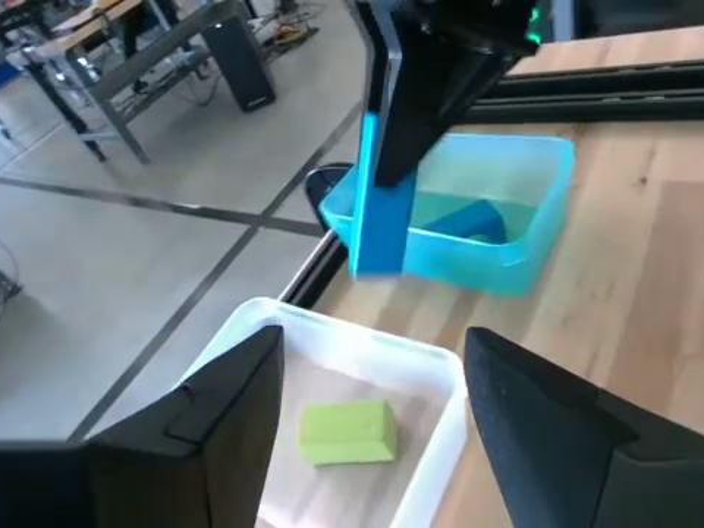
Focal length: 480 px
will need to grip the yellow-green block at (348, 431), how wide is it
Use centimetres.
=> 3.9 cm.
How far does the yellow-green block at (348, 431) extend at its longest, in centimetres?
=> 6.6 cm.
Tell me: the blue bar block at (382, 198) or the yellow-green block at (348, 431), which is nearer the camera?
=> The blue bar block.
